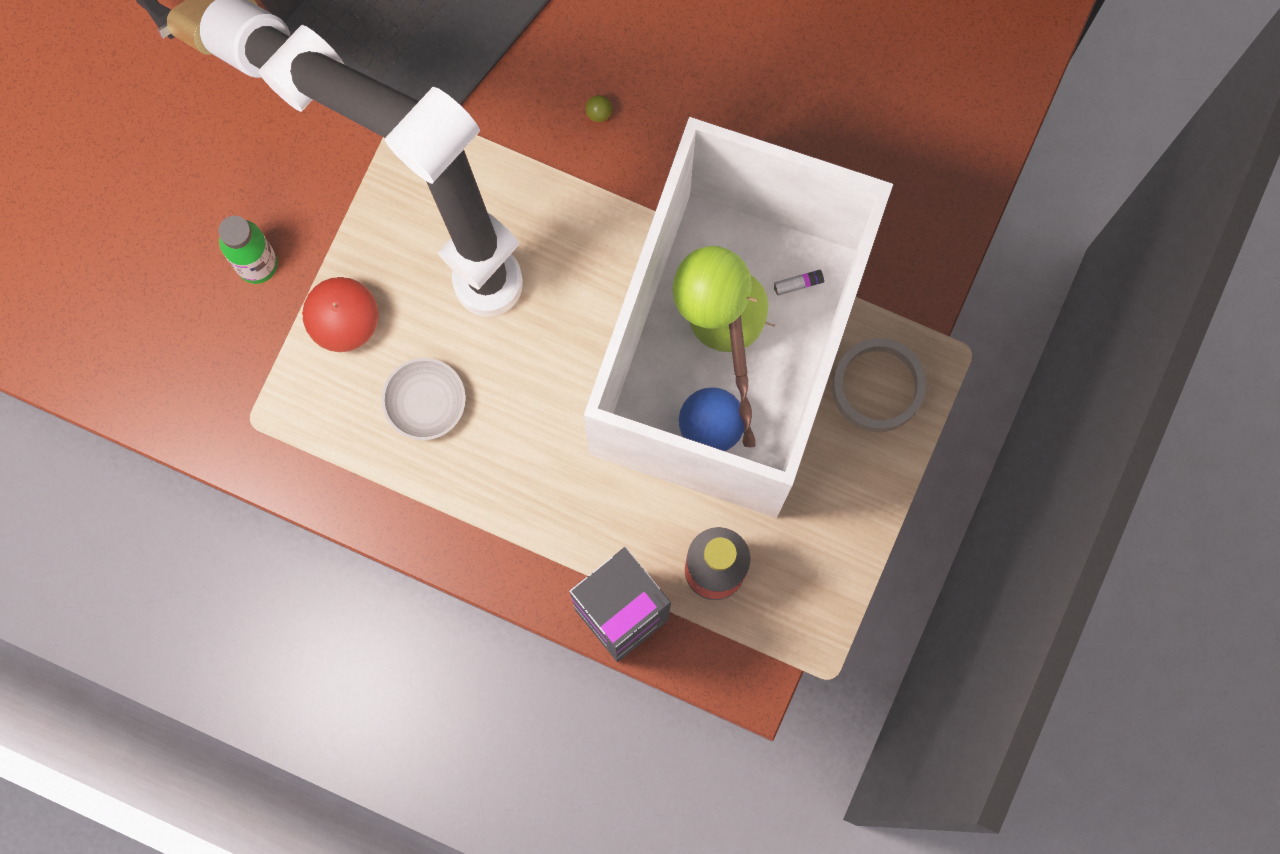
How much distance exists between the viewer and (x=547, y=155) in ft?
7.33

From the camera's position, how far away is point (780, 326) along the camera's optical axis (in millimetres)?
2195

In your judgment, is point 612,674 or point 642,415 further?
point 612,674

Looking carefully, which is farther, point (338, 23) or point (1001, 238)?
point (1001, 238)

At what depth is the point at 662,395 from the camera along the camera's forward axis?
2182mm

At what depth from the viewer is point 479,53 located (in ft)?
7.34

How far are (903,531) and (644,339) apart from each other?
96.8cm

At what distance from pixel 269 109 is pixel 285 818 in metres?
0.73

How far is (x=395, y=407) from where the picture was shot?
217.4 cm

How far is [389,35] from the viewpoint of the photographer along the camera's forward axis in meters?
2.24

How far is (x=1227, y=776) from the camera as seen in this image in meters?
3.00

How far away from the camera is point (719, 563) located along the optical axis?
201.4 cm

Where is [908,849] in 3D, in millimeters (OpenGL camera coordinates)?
(372, -586, -2976)

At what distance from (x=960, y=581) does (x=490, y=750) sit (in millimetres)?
700

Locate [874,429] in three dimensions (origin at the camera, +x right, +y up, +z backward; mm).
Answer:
(236, -3, -2165)

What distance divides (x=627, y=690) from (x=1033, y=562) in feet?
3.13

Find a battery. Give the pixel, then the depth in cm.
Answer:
(798, 282), 218.9 cm
